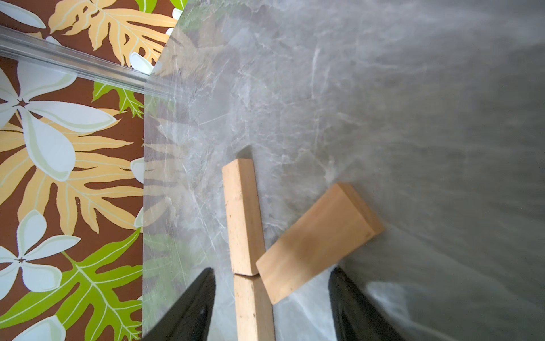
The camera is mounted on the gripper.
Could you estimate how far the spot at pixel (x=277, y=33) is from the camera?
13 centimeters
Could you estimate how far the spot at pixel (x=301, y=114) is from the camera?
12 centimeters
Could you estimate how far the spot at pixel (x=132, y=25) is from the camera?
35 centimeters
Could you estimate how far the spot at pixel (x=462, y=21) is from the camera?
7 centimeters
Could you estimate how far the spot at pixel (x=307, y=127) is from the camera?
11 centimeters
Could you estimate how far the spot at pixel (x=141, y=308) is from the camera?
46 centimeters
